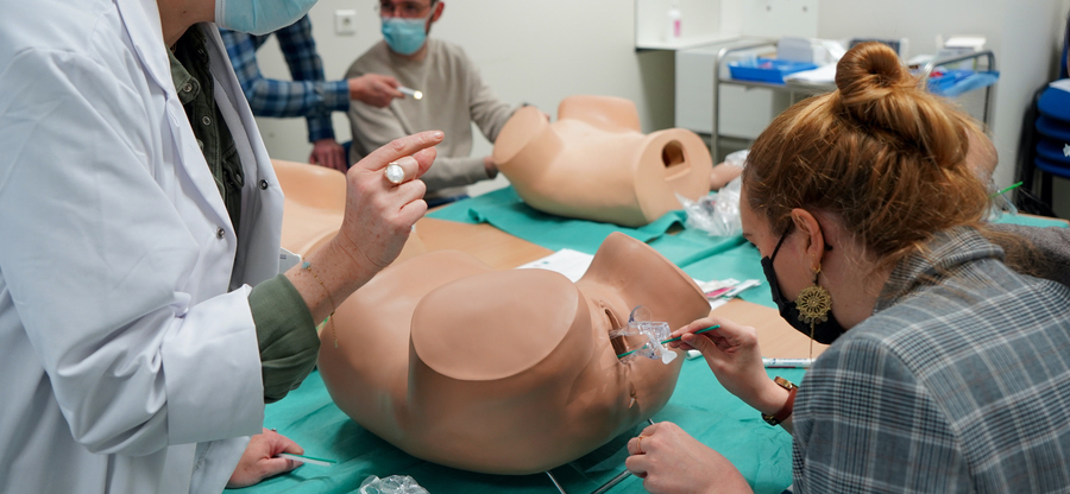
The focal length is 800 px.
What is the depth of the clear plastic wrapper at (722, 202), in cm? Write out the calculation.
Endpoints: (730, 153), (730, 237)
Actual size ≈ 23.7 cm
Size in the image = 237 − 153 = 84 px
Distance from the camera = focal length × actual size / size in the image = 800 × 23.7 / 84 = 225.7 cm
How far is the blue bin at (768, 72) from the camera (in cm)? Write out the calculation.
Endpoints: (730, 62), (810, 69)
Actual size ≈ 35.8 cm
Size in the image = √((810 − 730)² + (69 − 62)²) = 80 px
Distance from the camera = focal length × actual size / size in the image = 800 × 35.8 / 80 = 358.0 cm
